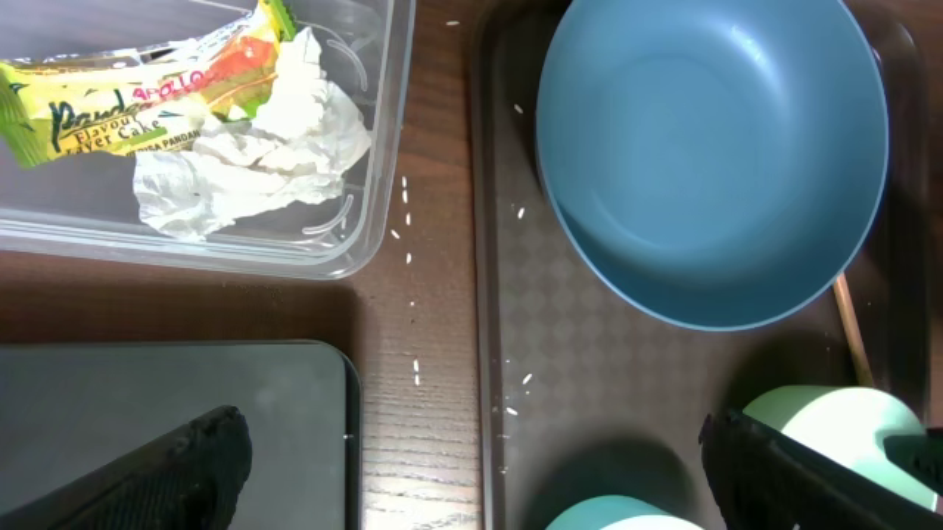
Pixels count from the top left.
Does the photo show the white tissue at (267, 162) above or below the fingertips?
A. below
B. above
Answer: B
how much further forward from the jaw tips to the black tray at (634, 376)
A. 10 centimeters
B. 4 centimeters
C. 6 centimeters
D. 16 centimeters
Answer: D
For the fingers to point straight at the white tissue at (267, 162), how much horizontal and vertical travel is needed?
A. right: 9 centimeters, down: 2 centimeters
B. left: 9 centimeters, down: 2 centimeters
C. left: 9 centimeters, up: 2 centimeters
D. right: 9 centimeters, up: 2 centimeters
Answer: C
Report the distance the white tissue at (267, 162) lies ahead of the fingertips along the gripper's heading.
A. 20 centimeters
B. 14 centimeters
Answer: B
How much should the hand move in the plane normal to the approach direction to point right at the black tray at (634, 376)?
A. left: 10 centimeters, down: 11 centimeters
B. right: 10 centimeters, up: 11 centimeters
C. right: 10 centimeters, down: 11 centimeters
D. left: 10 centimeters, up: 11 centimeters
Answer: C
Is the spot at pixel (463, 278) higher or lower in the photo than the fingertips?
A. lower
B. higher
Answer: B
